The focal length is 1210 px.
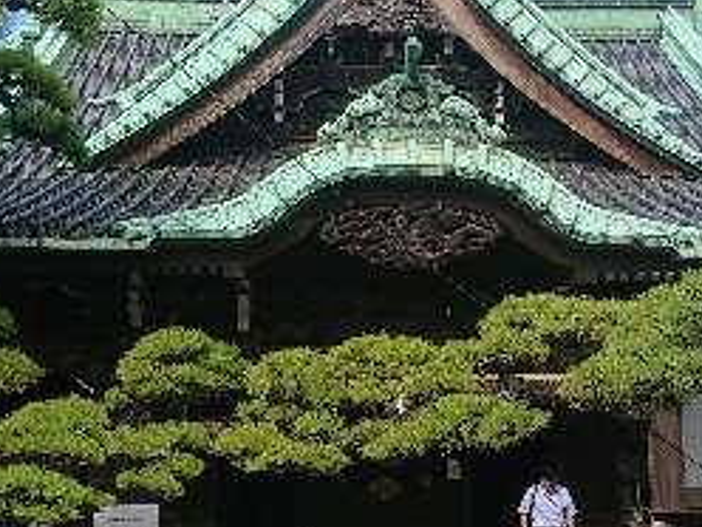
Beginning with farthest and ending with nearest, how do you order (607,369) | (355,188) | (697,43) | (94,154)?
(697,43), (94,154), (355,188), (607,369)

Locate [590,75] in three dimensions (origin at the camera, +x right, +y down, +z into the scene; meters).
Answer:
(2.93, -2.30, 14.84)

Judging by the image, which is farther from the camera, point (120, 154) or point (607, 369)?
point (120, 154)

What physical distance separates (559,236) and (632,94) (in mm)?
3530

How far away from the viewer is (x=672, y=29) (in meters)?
21.3

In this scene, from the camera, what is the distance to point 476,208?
40.1ft

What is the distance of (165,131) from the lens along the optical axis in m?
14.9

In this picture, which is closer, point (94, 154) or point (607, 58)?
point (94, 154)

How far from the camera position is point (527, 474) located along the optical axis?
18251 millimetres

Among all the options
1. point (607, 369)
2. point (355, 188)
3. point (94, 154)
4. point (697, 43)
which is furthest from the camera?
point (697, 43)

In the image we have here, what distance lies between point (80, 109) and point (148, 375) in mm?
8739

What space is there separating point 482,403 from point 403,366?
2.48ft

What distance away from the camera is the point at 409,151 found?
11822 mm

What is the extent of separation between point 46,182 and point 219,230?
340 cm

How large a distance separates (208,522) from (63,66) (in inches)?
308

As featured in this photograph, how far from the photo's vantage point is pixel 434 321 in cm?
1460

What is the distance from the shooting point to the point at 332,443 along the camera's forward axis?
9.51 m

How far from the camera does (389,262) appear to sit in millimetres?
12367

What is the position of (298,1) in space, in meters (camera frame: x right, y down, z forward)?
(-0.64, -3.21, 14.95)

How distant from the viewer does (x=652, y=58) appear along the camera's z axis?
21441mm

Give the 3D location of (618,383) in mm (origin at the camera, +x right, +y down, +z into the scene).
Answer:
(1909, 859, 8556)

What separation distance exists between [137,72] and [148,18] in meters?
2.22

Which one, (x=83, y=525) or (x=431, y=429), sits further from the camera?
(x=83, y=525)
